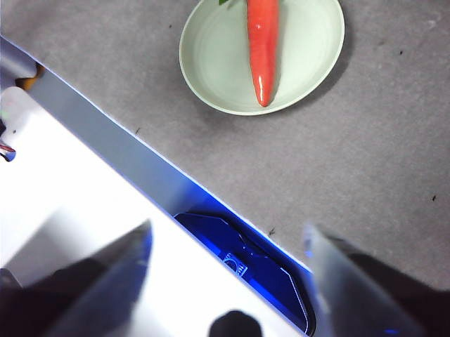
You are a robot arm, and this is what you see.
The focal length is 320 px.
**Question:** Is the target, the plate at (x=214, y=64), left or right of where the fingers are?
**Answer:** Left

**Question:** Is the target, the carrot at (x=261, y=10), left or right of where the fingers are?
**Answer:** Right

**Question:** Robot, how far forward along the approach axis is the carrot at (x=261, y=10) from your fingertips? [centimeters]
**Answer:** 29.5 cm

**Question:** how far is the plate at (x=214, y=64) in front of gripper along the direction its pointing
[centimeters]
**Answer:** 31.6 cm

